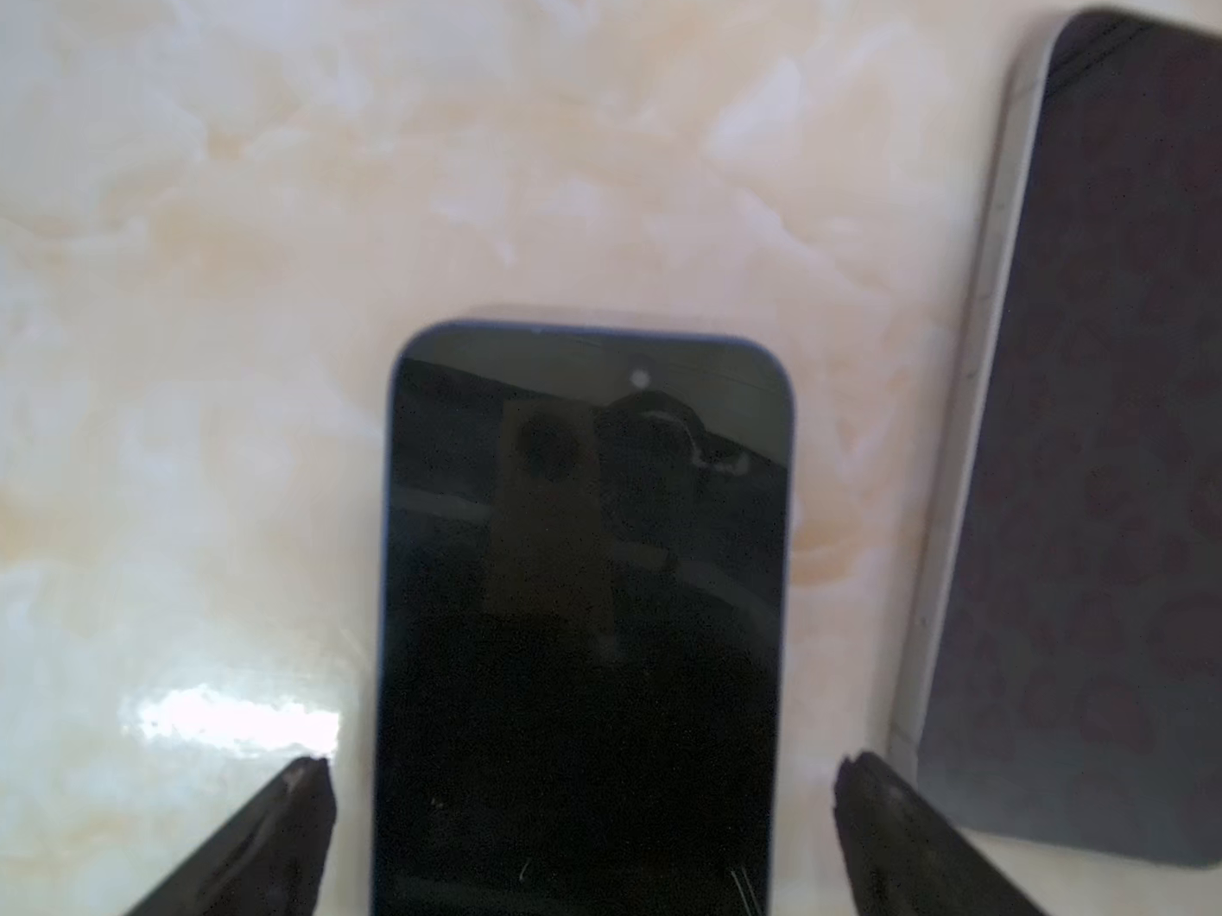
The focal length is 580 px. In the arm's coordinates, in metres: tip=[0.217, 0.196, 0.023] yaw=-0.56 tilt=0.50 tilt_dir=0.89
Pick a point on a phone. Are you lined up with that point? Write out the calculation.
Phone: at (589, 472)
Where the gripper would land: (580, 765)
Offset right in the picture ≈ 0.000 m
Offset up in the picture ≈ 0.049 m
Picture right, in the arm's axes = (cos(yaw), sin(yaw)) = (cos(-0.56), sin(-0.56)) = (0.847, -0.531)
Picture up, in the arm's axes = (-sin(yaw), cos(yaw)) = (0.531, 0.847)
Move = offset right × picture right + offset up × picture up = 0.000 × (0.847, -0.531) + 0.049 × (0.531, 0.847) = (0.026, 0.042) m
Goal = tip + move = (0.217, 0.196) + (0.026, 0.042) = (0.243, 0.238) m
Distance to move = √(0.026² + 0.042²) = 0.049 m
Lined up (within 0.02 m)? 0.049 ≥ 0.02, so no
